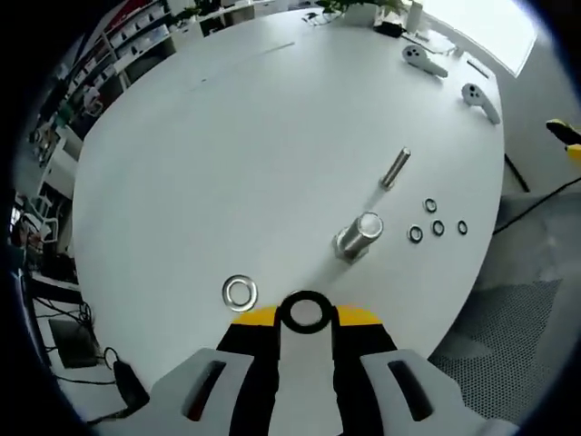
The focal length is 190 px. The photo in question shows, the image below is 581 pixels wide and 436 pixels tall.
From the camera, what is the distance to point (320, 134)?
0.22 meters

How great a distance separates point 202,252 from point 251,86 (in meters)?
0.28

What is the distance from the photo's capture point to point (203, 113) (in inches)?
9.88

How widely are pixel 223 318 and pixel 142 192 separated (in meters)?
0.22

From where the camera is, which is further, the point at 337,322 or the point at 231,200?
the point at 231,200

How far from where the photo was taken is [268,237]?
0.609 feet

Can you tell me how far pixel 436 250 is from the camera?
0.17 m

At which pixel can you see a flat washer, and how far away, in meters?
(304, 311), 0.164 meters

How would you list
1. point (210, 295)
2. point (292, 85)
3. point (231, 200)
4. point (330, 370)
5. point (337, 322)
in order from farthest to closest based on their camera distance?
point (292, 85), point (231, 200), point (210, 295), point (330, 370), point (337, 322)

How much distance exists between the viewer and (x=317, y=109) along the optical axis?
240 millimetres

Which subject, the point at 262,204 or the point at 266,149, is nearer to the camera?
the point at 262,204

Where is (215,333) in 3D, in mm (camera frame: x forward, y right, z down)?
(156, -89, 112)

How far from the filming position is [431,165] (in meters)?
0.21

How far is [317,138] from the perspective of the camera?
222mm

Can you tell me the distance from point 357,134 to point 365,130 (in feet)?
0.05

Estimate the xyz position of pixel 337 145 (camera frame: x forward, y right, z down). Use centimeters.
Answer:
(21.7, 4.1, -9.2)

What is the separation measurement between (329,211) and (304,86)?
0.22 m

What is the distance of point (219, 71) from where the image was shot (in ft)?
1.00

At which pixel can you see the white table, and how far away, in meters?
[227,145], 0.224 meters
